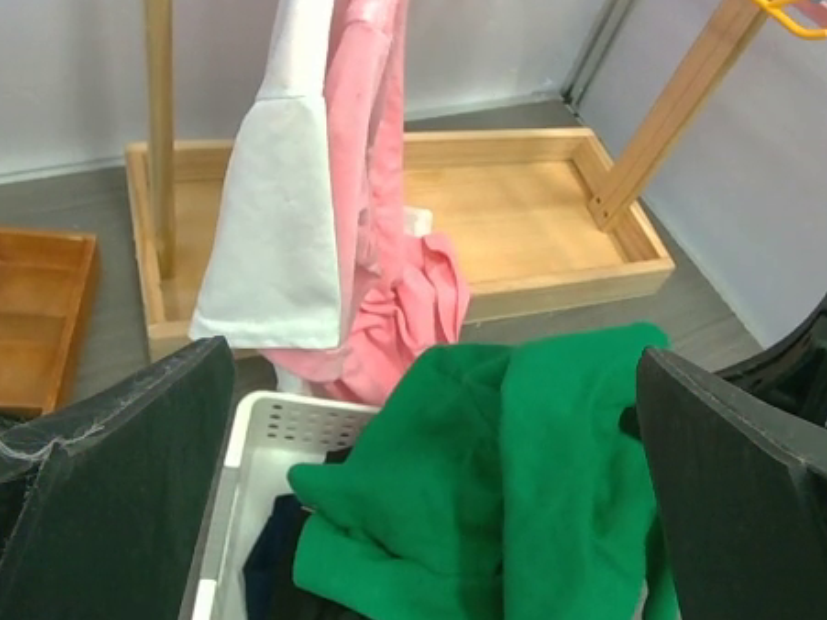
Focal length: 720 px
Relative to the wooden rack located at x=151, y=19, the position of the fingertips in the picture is lower.
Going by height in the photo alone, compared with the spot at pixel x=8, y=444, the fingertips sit higher.
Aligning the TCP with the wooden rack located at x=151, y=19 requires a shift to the left.
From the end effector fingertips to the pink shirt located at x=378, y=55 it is 20.1 cm.
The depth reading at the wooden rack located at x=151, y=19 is 45.6 cm.
